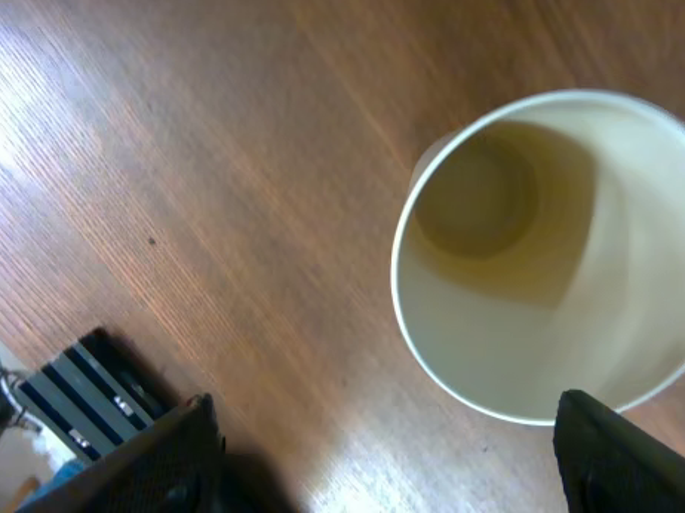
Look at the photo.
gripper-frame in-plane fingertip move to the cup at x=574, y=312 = right 0.068 meters, then down 0.027 meters
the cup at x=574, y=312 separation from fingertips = 0.107 meters
